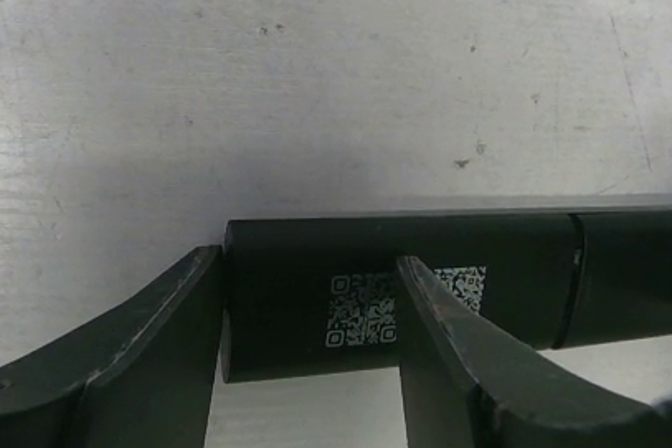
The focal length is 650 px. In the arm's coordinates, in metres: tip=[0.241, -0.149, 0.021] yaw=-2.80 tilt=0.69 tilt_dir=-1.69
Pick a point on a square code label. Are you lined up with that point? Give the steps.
Square code label: pixel (364, 309)
Going straight down, the gripper lands at: (308, 267)
Offset right in the image ≈ 0.012 m
Offset up in the image ≈ -0.010 m
Image right, in the arm's axes = (cos(yaw), sin(yaw)) = (cos(-2.80), sin(-2.80)) = (-0.942, -0.335)
Image up, in the arm's axes = (-sin(yaw), cos(yaw)) = (0.335, -0.942)
Move = offset right · image right + offset up · image up = 0.012 · (-0.942, -0.335) + (-0.010) · (0.335, -0.942) = (-0.015, 0.005) m
Goal = tip + move = (0.241, -0.149) + (-0.015, 0.005) = (0.226, -0.144) m
Length of the move = √((-0.015)² + 0.005²) = 0.016 m
Lined up (within 0.02 m)? 0.016 < 0.02, so yes
